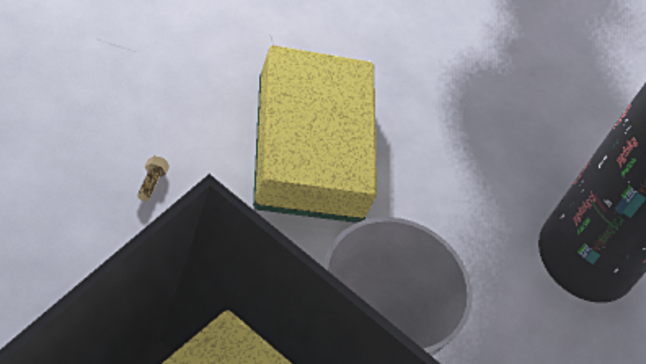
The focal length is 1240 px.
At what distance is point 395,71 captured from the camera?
3.000ft

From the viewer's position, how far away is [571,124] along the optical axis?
92.8 centimetres

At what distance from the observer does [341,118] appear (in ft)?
2.73

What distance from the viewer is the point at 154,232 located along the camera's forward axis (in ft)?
1.95

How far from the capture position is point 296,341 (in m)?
0.65

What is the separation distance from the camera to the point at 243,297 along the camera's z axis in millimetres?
660

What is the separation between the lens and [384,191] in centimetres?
85.2

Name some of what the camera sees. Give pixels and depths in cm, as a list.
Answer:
- sponge (315, 136): 82.0 cm

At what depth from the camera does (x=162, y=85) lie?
33.71 inches
